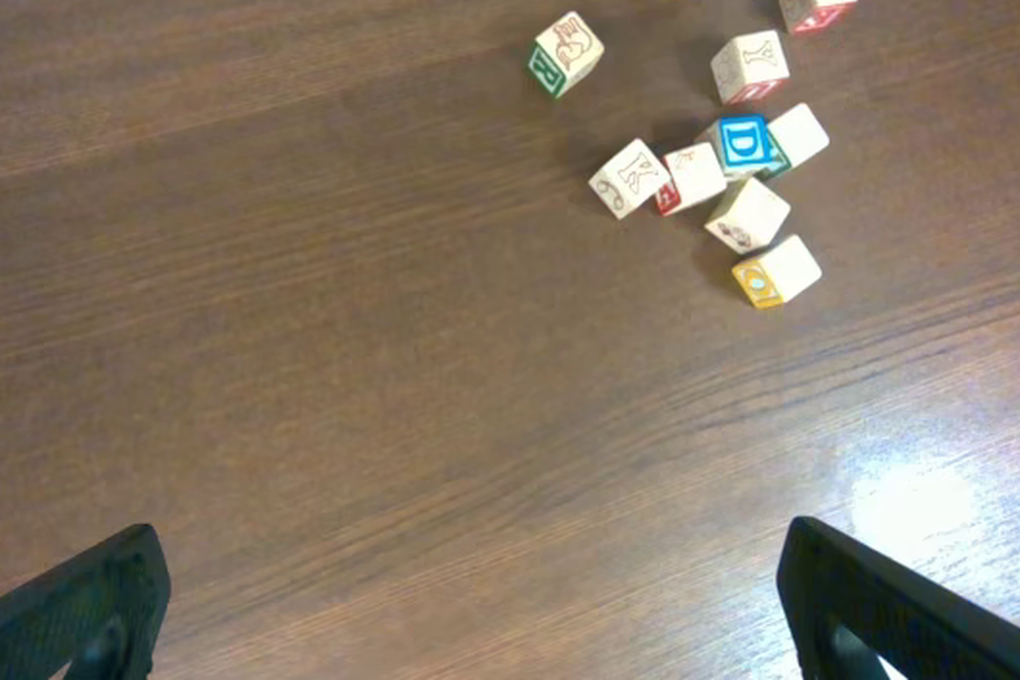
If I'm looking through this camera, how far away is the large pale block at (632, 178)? roughly 0.358 metres
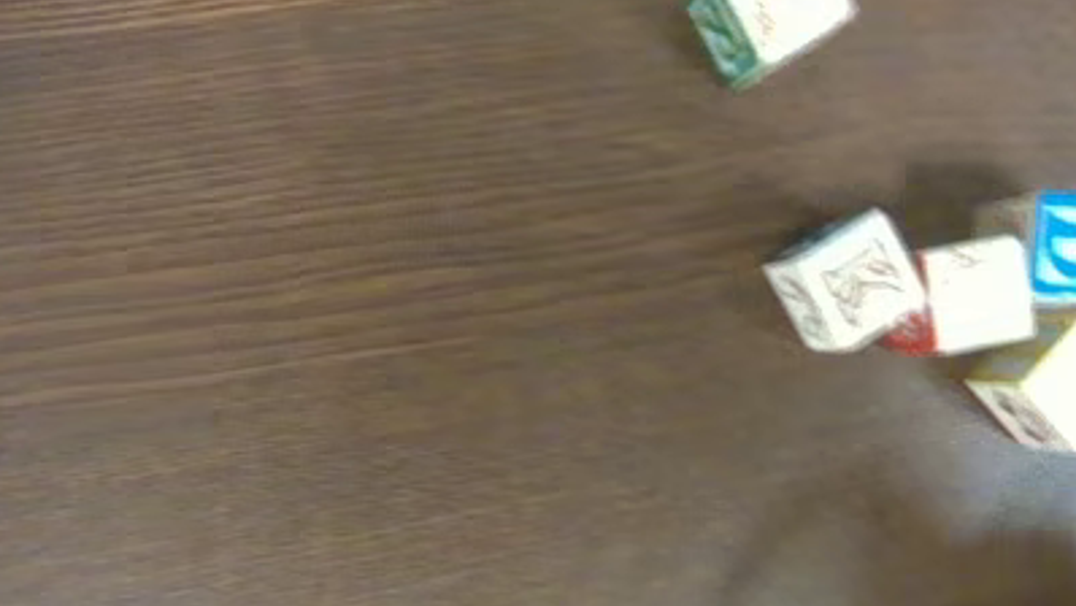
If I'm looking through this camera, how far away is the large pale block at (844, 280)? roughly 0.252 metres
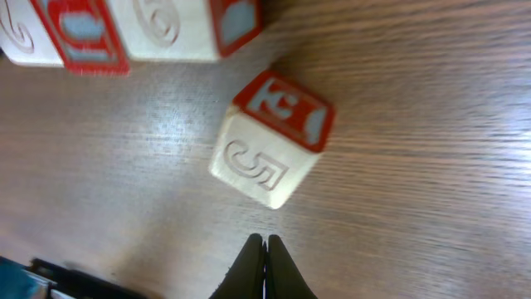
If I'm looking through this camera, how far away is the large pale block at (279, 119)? roughly 0.079 metres
